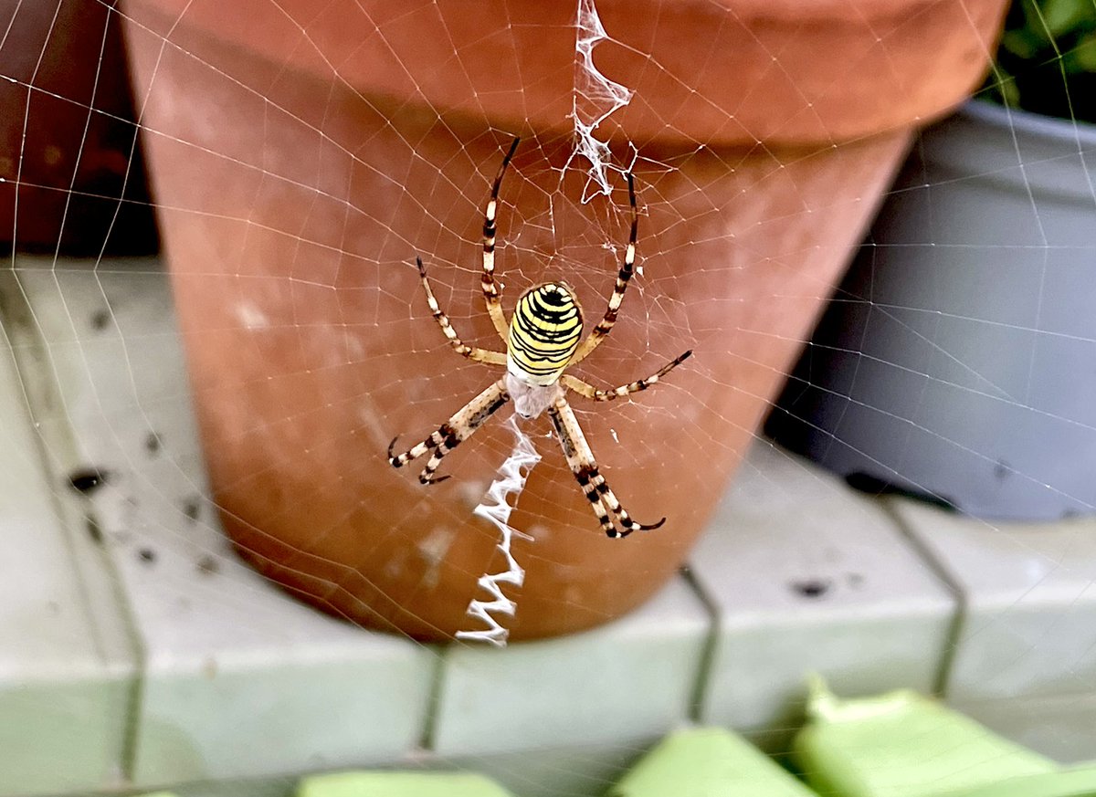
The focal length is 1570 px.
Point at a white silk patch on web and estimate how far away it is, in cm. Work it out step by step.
Pixel: (500, 520)
Endpoints: (489, 643), (515, 417)
Size in the image = sqrt((515 - 489)^2 + (643 - 417)^2) = 227 px
Real size: about 2.9 cm
Distance = focal length * real size / size in the image = 1570 * 2.9 / 227 = 20.1 cm
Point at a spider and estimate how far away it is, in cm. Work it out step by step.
Pixel: (539, 368)
Endpoints: (516, 138), (608, 535)
Size in the image = sqrt((608 - 516)^2 + (535 - 138)^2) = 408 px
Real size: about 5.1 cm
Distance = focal length * real size / size in the image = 1570 * 5.1 / 408 = 19.6 cm
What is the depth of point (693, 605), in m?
0.227
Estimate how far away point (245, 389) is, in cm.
19.6
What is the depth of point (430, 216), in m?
0.178
